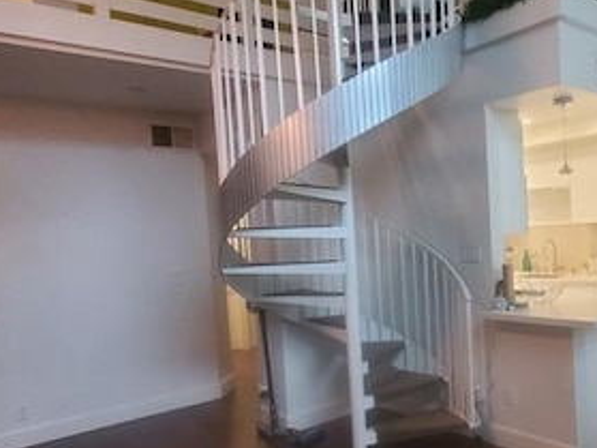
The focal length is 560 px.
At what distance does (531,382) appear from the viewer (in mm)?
3189

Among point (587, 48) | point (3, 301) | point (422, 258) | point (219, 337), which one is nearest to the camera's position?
point (587, 48)

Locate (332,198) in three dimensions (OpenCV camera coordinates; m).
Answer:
(0.23, -0.15, 3.35)

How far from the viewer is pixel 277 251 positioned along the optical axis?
4376mm

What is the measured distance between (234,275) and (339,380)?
1.34m

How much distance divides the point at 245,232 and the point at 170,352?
211 cm

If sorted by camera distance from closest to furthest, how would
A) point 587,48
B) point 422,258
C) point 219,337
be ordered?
point 587,48 < point 422,258 < point 219,337

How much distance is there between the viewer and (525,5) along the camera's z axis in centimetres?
311

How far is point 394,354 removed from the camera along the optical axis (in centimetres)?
394

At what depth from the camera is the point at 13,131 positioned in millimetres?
4577

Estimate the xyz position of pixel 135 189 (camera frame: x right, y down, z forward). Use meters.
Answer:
(-1.29, -0.27, 4.99)

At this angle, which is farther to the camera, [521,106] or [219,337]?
[219,337]

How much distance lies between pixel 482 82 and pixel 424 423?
2.21 metres

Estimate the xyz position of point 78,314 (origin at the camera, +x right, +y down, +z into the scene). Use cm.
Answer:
(-166, 71, 474)

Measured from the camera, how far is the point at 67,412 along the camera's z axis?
4.63m

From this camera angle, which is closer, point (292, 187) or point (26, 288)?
point (292, 187)

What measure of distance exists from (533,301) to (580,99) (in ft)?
4.36

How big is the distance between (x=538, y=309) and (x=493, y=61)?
1.56 metres

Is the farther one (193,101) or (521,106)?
(193,101)

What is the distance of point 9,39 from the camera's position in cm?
341

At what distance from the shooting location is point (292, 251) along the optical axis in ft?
14.3

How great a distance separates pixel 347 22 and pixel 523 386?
249cm

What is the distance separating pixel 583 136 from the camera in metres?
5.04
